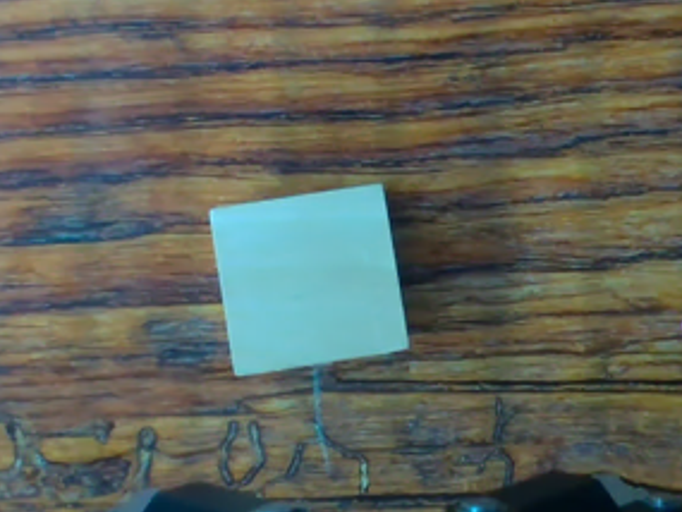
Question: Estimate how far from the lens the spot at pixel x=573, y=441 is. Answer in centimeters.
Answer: The depth is 42.5 centimeters.

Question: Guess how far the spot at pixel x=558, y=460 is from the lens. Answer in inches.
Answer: Depth: 16.7 inches.

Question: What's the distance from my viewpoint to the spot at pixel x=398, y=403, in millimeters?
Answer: Maybe 427 millimeters.

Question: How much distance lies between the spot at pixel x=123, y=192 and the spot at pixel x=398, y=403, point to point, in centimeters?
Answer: Roughly 13.5 centimeters.

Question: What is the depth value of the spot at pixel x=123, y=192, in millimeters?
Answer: Roughly 426 millimeters from the viewpoint.

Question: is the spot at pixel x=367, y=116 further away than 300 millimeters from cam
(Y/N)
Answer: Y.

